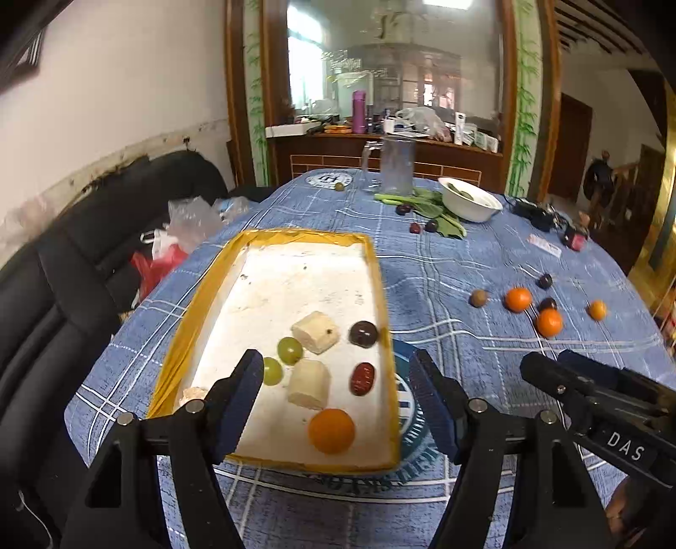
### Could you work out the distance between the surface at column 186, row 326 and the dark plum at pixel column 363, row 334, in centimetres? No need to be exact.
roughly 17 centimetres

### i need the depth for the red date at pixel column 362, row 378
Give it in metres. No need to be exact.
roughly 0.21 metres

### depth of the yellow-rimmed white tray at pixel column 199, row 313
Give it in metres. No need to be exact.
roughly 0.24 metres

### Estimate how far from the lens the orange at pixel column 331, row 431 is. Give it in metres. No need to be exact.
roughly 0.16 metres

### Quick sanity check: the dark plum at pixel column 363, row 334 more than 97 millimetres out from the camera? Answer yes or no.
yes

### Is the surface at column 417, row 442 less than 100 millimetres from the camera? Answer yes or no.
no

